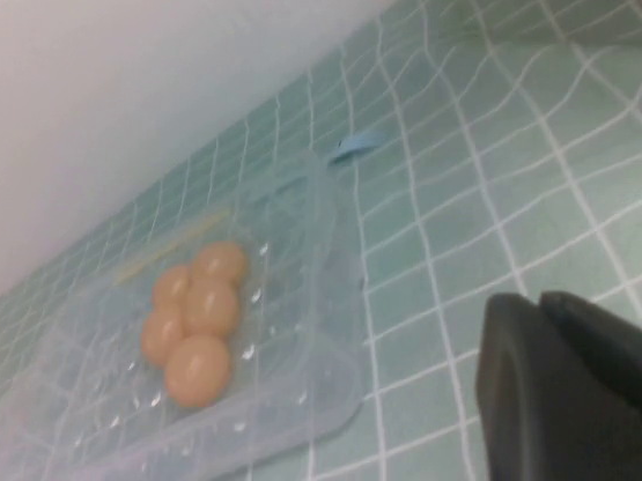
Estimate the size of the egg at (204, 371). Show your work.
Actual size ≈ 4.6 cm
Edges: (164, 371), (230, 371)
Apparent size = 230 - 164 = 66 px
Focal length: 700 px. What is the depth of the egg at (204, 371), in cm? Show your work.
Distance from the camera = focal length * actual size / apparent size = 700 * 4.6 / 66 = 48.8 cm
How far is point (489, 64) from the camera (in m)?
0.505
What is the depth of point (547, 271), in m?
0.358
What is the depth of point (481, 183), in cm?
43.8
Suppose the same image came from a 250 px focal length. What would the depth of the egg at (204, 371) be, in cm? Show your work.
Distance from the camera = focal length * actual size / apparent size = 250 * 4.6 / 66 = 17.4 cm
